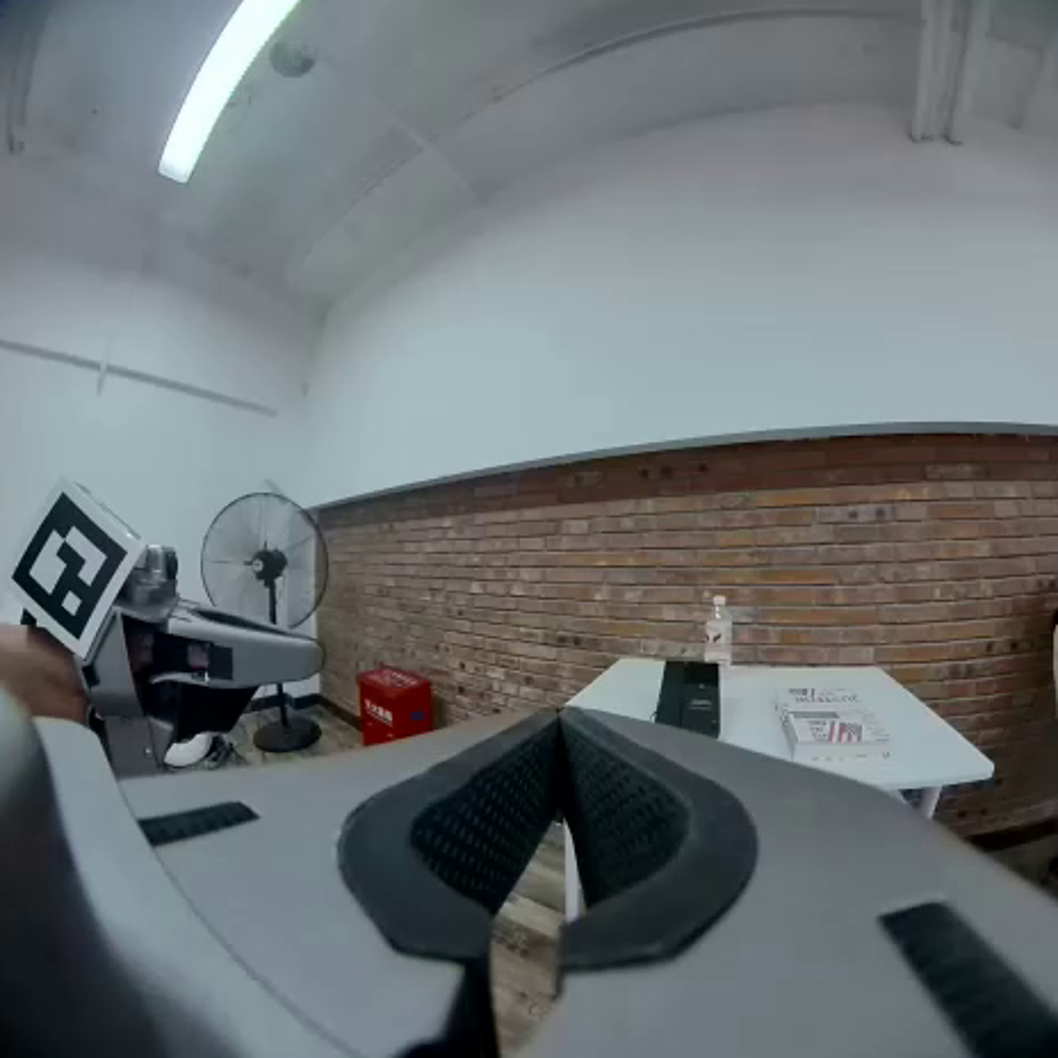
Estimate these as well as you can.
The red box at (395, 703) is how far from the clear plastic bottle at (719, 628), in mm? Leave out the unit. 1300
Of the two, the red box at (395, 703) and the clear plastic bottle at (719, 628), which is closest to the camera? clear plastic bottle
